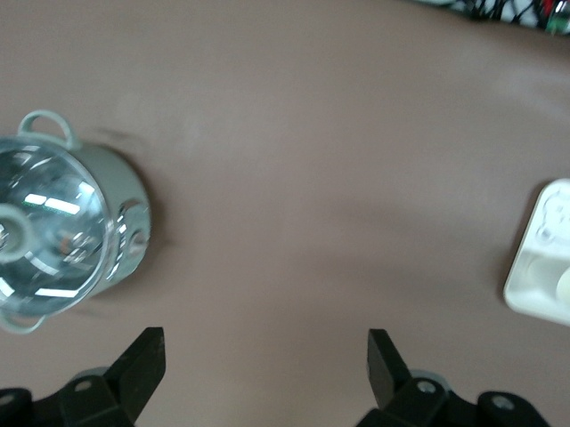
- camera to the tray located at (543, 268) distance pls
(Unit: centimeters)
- 54.3 centimeters
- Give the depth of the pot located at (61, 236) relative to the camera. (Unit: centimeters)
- 51.1 centimeters
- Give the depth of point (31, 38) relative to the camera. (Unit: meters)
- 0.551 meters
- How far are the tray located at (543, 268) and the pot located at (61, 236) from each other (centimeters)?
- 74.6 centimeters
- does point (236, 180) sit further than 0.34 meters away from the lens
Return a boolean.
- true
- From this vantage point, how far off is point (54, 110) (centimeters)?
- 56.3 centimeters
